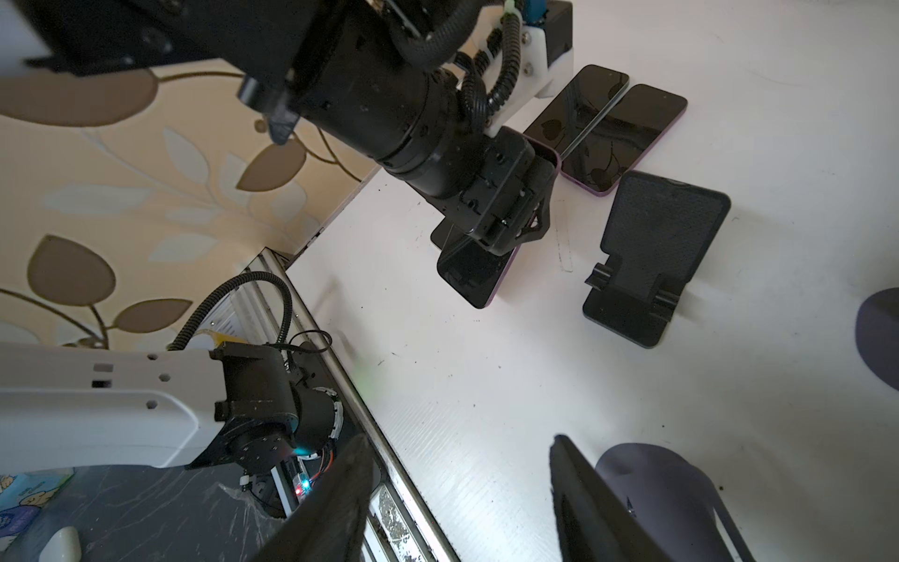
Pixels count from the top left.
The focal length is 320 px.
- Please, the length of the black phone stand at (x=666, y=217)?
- 0.136 m
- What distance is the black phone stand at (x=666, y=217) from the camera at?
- 0.228 m
